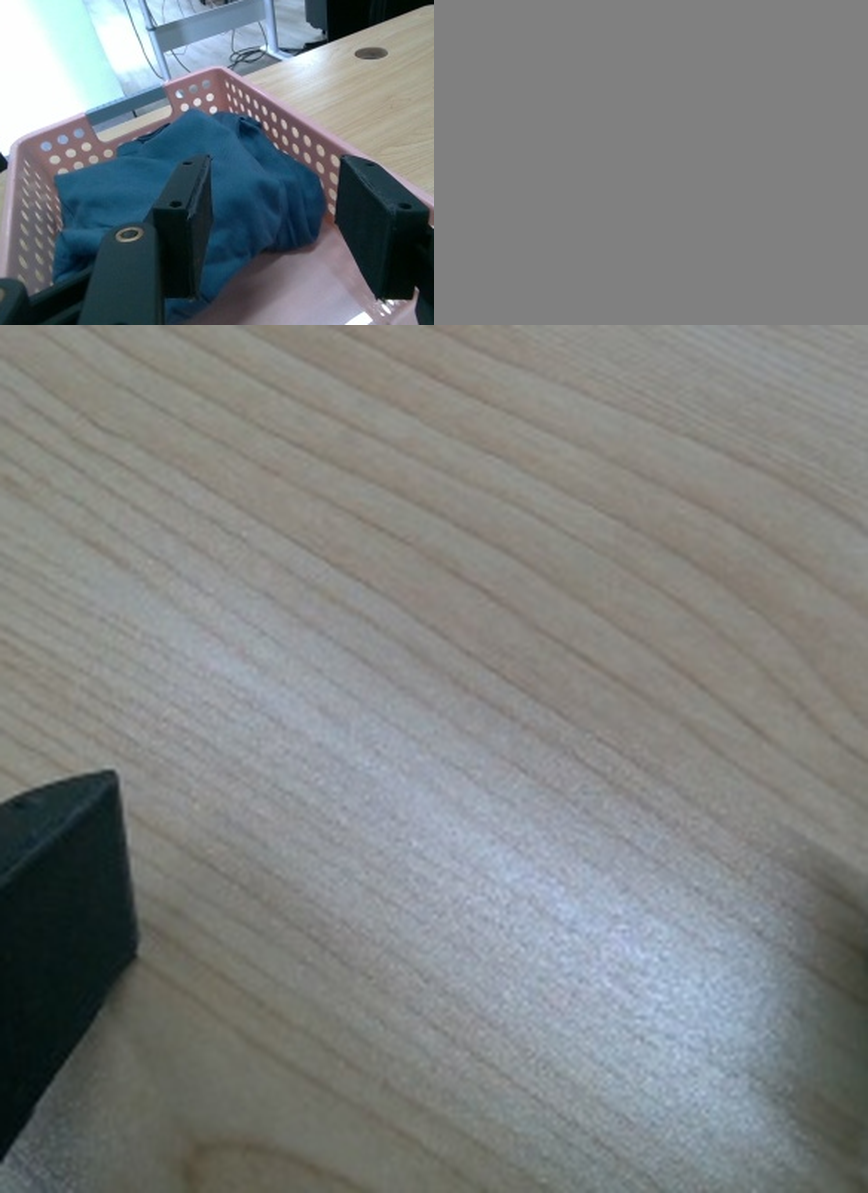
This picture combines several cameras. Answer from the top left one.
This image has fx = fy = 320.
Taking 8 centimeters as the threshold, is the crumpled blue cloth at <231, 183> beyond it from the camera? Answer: Yes.
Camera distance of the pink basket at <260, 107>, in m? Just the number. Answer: 0.29
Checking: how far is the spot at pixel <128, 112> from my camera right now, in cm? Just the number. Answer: 33
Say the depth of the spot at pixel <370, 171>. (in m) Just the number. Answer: 0.09
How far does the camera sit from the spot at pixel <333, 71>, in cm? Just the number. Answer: 46
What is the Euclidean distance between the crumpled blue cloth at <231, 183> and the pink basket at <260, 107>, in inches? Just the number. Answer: 4
